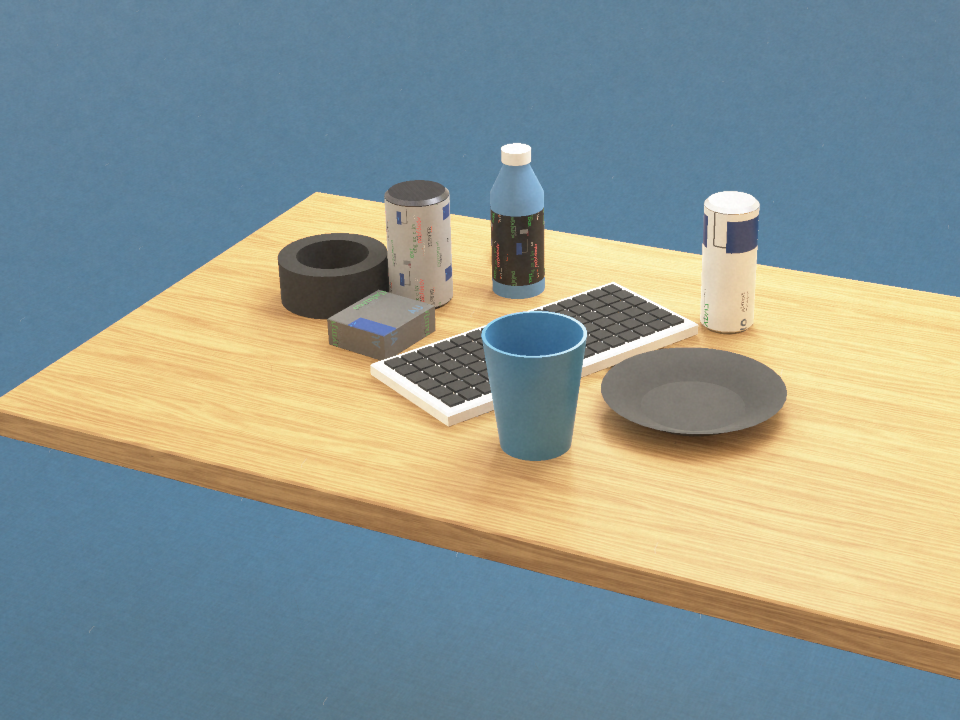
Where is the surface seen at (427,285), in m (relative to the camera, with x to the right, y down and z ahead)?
(-0.054, -0.076, 1.735)

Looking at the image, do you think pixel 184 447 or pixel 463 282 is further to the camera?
pixel 463 282

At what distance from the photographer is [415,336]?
1.682 meters

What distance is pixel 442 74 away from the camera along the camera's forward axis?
175.10 inches

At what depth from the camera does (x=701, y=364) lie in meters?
1.601

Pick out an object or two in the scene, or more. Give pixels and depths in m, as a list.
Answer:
- can [419,241]: 1.712 m
- plate [693,391]: 1.573 m

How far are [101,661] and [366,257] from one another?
767 millimetres

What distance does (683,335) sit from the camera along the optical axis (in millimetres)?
1672

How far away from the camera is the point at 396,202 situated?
170.2 centimetres

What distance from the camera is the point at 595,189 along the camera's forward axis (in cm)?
368.7

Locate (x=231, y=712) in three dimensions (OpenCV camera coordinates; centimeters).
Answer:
(-31.1, 44.1, 212.9)

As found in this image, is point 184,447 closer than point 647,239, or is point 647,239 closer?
point 184,447

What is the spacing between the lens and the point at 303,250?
1.789m

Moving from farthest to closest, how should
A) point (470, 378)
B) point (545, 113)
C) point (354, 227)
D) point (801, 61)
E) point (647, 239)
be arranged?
point (801, 61), point (545, 113), point (647, 239), point (354, 227), point (470, 378)

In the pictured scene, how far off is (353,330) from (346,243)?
0.568 feet

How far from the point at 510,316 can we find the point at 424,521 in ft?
0.669

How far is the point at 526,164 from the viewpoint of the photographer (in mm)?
1726

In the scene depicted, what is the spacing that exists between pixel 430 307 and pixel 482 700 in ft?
2.153
